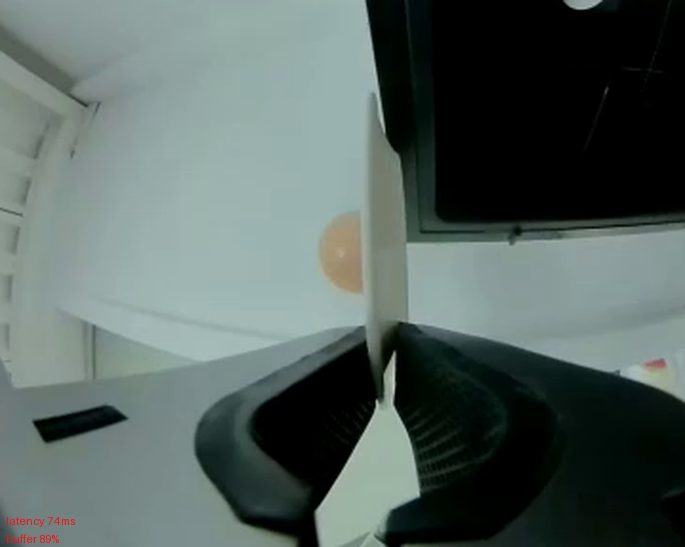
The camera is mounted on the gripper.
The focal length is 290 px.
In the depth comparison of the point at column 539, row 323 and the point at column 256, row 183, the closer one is the point at column 539, row 323.
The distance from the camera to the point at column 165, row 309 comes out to 0.879 m.
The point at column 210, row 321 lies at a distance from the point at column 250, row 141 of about 0.528 m.
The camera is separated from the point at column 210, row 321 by 0.820 m.
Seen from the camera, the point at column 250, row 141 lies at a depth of 0.802 m.
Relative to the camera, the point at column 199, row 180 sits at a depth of 0.855 m.
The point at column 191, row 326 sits 0.843 m from the camera.
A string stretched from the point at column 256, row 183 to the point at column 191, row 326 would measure 0.454 m.
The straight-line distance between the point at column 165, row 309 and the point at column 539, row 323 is 1.020 m.
